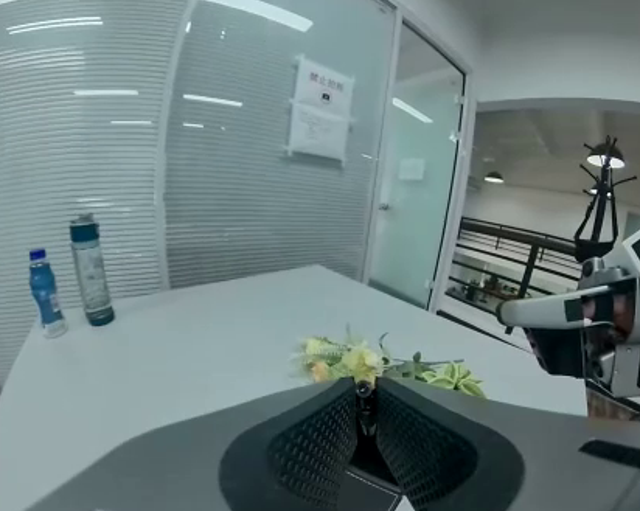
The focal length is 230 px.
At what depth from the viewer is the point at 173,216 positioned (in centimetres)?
91.2

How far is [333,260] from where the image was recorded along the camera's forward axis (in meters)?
1.359

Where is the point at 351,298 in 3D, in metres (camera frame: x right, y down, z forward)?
(0.099, 0.139, 0.731)

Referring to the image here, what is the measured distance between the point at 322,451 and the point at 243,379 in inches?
14.75

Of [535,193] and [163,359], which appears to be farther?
[535,193]

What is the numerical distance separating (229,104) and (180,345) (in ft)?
3.048

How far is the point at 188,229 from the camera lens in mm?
956

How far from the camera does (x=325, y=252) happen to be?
4.328ft

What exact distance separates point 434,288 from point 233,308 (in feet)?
6.285

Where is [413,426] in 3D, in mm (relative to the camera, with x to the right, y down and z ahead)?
(31, 61, 67)

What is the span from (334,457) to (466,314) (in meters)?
2.391

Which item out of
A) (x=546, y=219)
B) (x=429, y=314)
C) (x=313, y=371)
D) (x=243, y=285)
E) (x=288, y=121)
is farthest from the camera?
(x=546, y=219)

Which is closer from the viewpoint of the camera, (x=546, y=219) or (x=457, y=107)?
(x=457, y=107)

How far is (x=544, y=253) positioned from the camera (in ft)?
4.739

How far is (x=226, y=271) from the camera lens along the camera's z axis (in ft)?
3.536

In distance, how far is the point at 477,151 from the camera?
421.6cm

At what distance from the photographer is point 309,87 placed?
101.6 centimetres

